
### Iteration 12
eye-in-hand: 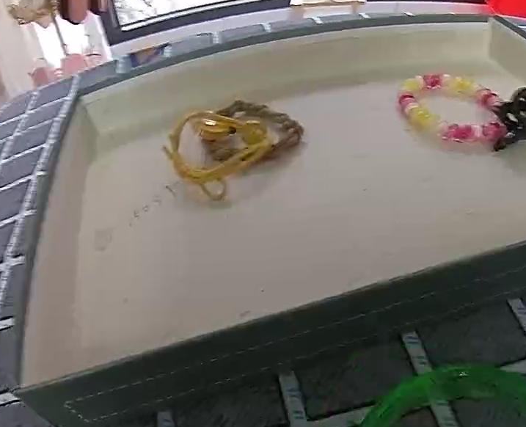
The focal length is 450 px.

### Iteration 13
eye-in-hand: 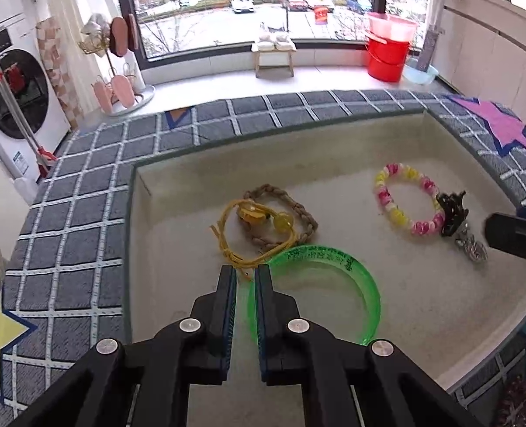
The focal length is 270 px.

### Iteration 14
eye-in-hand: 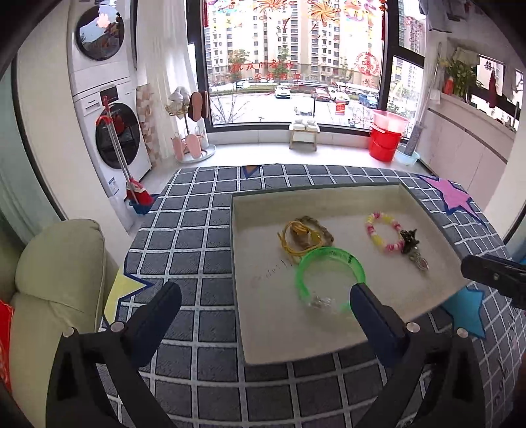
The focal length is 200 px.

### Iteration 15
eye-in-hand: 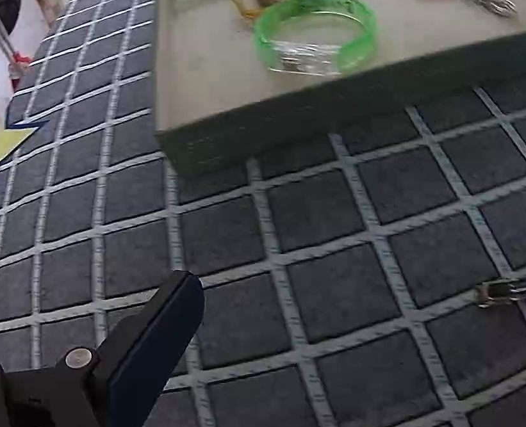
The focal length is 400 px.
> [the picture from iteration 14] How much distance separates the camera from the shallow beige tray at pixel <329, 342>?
6.2 in.
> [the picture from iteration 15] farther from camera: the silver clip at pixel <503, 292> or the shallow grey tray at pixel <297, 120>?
The shallow grey tray.
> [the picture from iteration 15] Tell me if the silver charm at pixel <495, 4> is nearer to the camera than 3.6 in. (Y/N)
N.
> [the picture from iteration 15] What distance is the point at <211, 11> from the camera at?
10.9 in.
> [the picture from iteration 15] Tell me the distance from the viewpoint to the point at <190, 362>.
5.8 in.
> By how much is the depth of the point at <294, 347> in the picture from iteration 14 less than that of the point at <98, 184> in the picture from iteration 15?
2.0 in.
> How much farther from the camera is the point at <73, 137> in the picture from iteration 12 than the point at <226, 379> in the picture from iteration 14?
4.1 in.
